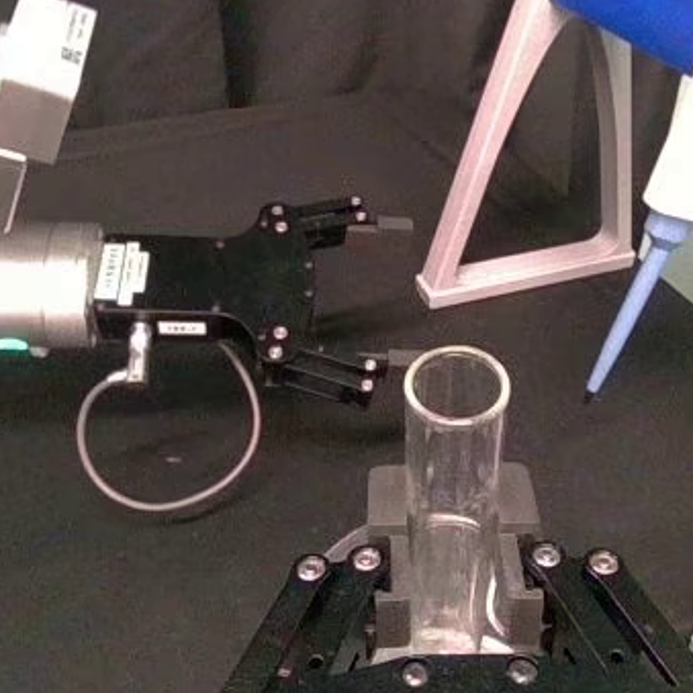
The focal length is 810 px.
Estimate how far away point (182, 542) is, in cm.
38.1
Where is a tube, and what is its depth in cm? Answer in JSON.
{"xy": [458, 387], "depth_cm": 14.2}
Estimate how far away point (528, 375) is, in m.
0.49
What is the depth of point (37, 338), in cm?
34.8
